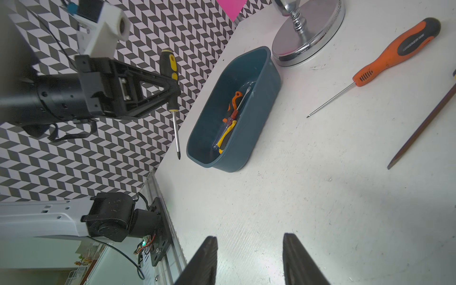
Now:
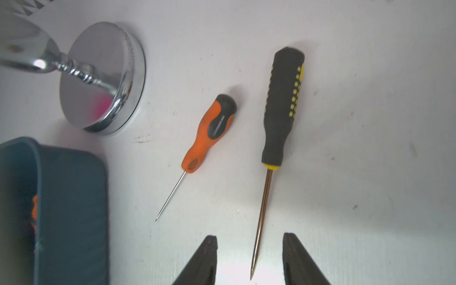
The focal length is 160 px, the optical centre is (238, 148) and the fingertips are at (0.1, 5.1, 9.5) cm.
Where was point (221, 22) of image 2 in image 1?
out of view
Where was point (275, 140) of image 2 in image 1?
out of view
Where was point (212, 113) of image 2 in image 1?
[414, 30]
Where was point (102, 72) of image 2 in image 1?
[307, 27]
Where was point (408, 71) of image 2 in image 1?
out of view
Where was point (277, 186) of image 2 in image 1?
out of view
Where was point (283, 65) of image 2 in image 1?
out of view
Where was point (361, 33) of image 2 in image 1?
out of view
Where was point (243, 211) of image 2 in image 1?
[401, 119]
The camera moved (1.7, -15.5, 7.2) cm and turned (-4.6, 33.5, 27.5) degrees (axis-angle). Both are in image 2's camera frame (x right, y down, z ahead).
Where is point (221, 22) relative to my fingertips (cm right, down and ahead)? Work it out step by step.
Same point in image 1: out of view, so can't triangulate
Depth by eye ≈ 18.4 cm
Right of the camera ≈ -2.0 cm
Down from the camera ≈ -13.6 cm
From the fingertips = (right, down, depth) − fingertips = (-2.0, -13.6, 18.4) − (0.1, 5.1, 9.5) = (-2.1, -18.7, 8.9) cm
Between the fingers? no
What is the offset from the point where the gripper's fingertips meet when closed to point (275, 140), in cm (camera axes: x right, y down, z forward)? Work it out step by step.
Same point in image 1: out of view, so can't triangulate
Depth by eye ≈ 12.8 cm
Right of the camera = (x − centre x) × depth ÷ focal length = (275 − 238) × 12.8 ÷ 160 = 3.0 cm
Down from the camera = (y − centre y) × depth ÷ focal length = (140 − 148) × 12.8 ÷ 160 = -0.6 cm
From the fingertips = (right, down, depth) − fingertips = (3.0, -0.6, 12.8) − (0.1, 5.1, 9.5) = (2.9, -5.7, 3.3) cm
Between the fingers? no
